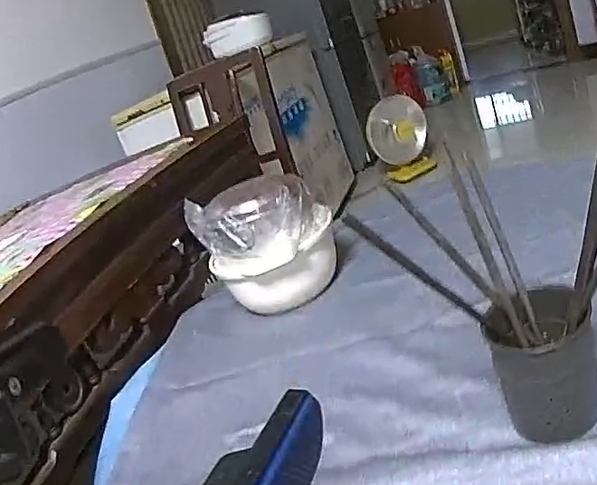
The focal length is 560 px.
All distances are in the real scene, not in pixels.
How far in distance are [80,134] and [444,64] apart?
316.2 cm

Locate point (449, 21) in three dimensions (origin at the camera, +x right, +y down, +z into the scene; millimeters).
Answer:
(1177, -1869, 4283)

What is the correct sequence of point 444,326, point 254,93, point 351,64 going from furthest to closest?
point 351,64, point 254,93, point 444,326

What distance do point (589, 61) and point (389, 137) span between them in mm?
2343

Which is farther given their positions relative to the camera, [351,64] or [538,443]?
[351,64]

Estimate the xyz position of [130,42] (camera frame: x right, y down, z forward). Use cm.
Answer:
(-82.7, -90.0, 239.6)

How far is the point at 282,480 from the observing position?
0.098 meters

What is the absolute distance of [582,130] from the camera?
2576 mm

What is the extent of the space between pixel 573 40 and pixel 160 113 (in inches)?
141.20

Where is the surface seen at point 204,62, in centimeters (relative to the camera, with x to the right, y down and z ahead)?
(-54.8, -95.3, 289.9)

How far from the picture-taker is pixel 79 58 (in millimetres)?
2069

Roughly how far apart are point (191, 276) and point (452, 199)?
1.470 feet

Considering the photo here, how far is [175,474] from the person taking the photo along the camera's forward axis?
0.509 m

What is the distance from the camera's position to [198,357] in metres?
0.695

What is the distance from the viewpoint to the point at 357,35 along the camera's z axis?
3.472 metres

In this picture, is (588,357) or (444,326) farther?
(444,326)

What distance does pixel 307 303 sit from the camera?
28.05 inches

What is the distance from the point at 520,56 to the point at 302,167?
309.6cm

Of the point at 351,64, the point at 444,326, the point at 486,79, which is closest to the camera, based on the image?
the point at 444,326

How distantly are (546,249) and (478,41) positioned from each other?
4.593 metres

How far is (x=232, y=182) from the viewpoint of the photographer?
1094mm

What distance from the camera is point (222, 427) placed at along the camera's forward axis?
55.0cm

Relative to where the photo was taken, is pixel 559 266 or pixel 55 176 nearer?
pixel 559 266
